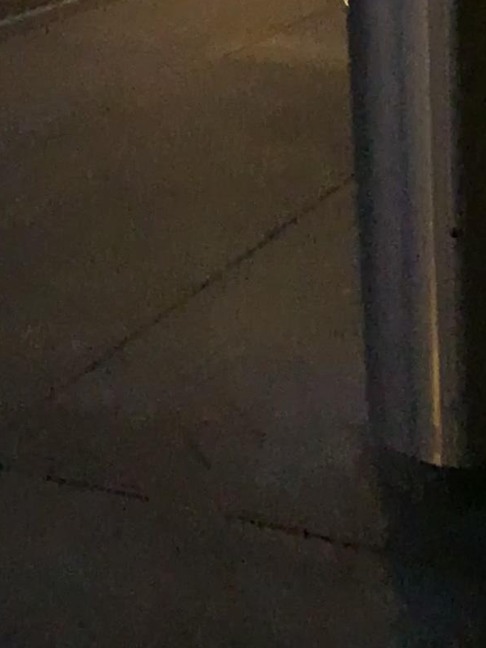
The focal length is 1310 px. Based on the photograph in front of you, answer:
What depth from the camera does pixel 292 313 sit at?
346 centimetres

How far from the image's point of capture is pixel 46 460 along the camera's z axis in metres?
2.88

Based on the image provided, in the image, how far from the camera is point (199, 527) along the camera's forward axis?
259cm

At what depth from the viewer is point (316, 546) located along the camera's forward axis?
2.50 meters

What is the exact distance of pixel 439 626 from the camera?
2.26 meters

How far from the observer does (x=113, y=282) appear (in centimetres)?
373

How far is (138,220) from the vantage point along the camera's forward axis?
13.6 ft

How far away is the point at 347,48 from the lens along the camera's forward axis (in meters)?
2.35

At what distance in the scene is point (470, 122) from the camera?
225cm
